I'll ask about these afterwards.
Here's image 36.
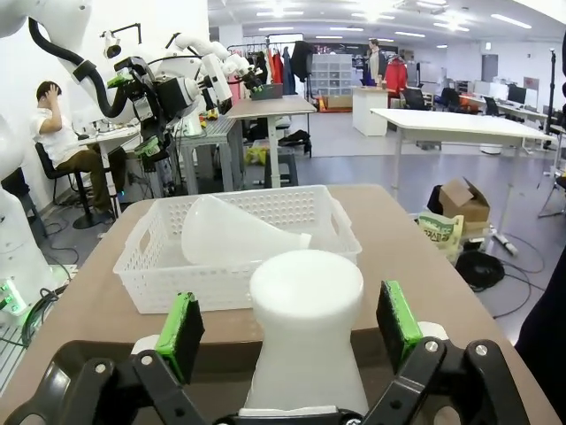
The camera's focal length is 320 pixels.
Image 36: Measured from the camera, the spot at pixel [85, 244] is 2.40 m away.
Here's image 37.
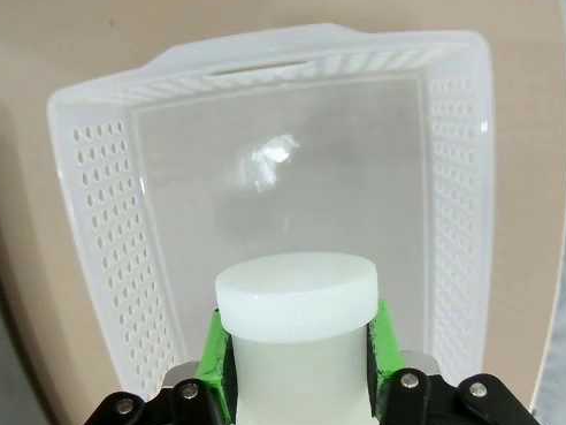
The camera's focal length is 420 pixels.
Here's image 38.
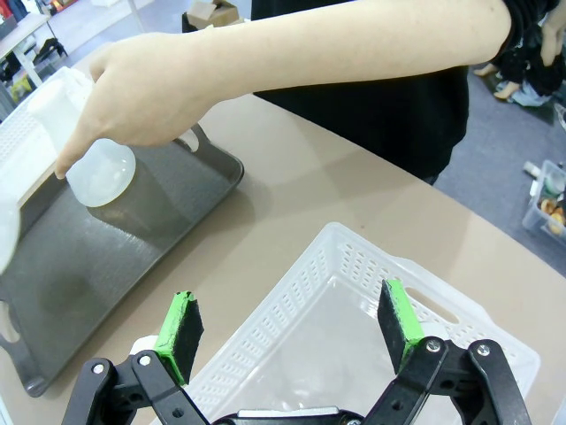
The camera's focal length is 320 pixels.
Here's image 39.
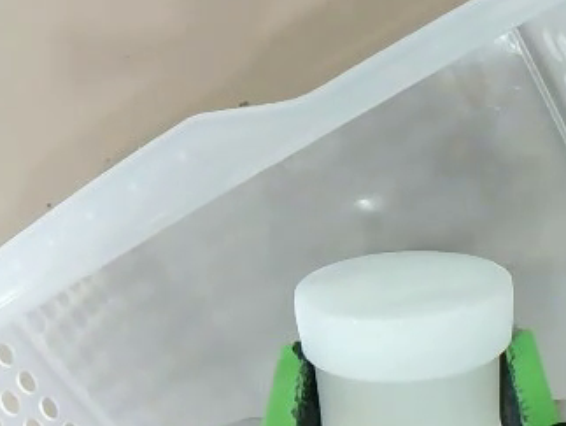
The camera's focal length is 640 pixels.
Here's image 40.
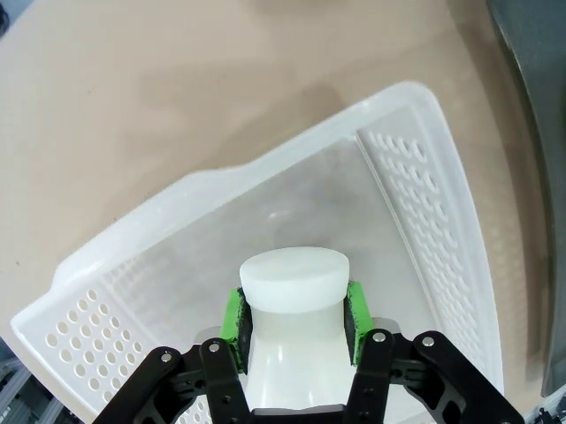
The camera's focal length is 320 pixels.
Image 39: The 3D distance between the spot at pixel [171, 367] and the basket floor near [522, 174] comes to 0.12 m.
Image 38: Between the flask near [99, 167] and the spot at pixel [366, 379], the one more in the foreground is the spot at pixel [366, 379].
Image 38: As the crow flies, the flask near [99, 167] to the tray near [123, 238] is 0.10 m.
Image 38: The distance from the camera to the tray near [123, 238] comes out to 0.38 m.
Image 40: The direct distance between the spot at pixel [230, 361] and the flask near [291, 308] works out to 0.04 m.
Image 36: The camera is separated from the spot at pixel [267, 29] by 4.75 m.
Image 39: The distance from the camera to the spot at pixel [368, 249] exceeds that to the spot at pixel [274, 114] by 0.07 m.
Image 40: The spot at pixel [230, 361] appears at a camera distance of 0.09 m.
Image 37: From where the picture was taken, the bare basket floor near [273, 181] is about 0.27 m away.
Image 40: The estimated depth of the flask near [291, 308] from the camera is 0.13 m.
